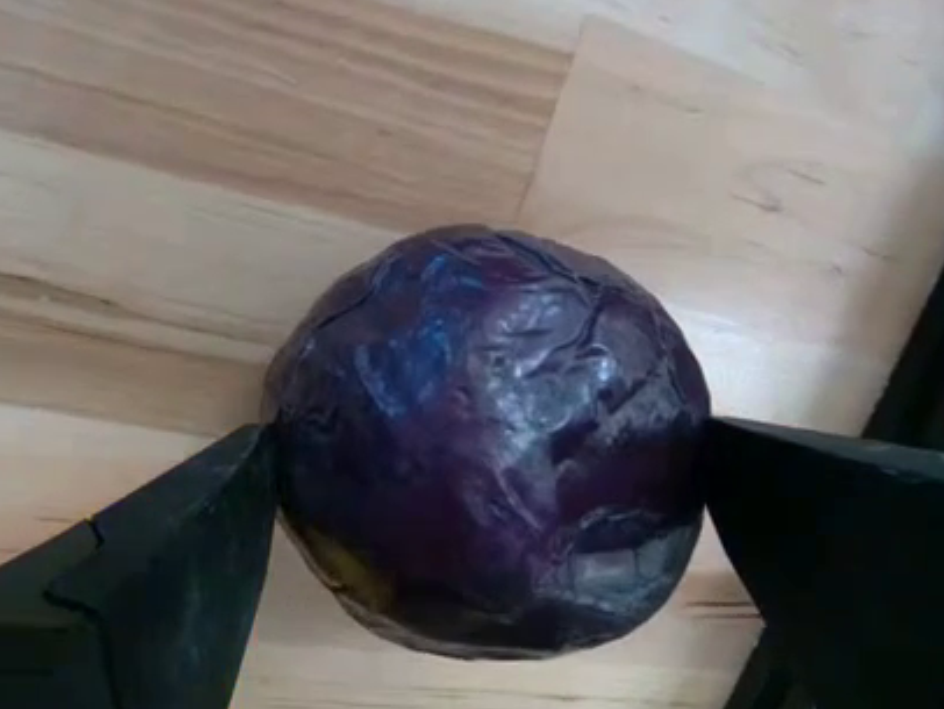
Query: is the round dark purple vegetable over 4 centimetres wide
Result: yes
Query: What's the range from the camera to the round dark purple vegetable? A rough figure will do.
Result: 9 centimetres
